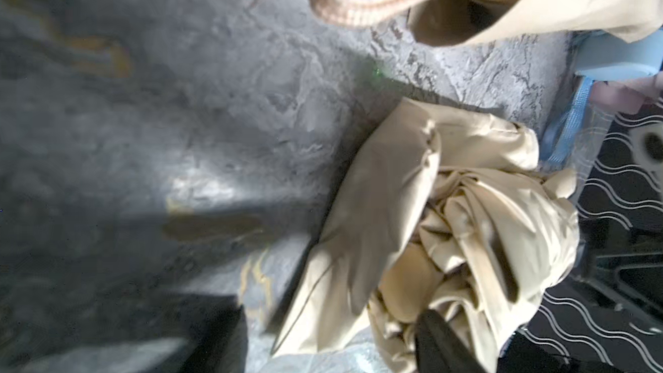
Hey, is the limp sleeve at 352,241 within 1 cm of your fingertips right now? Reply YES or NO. NO
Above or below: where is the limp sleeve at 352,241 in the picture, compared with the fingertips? above
